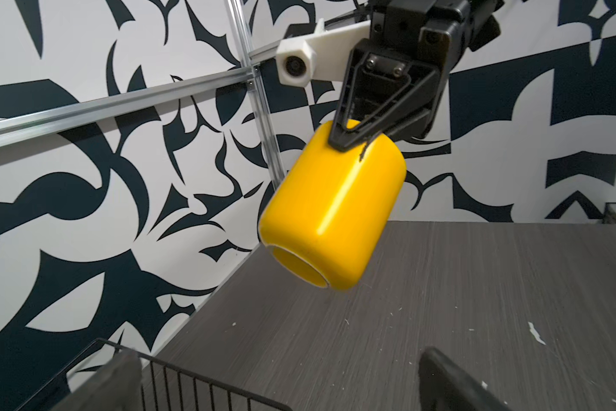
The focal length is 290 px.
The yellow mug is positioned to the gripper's right.
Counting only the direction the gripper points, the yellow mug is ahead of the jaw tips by 99 mm.
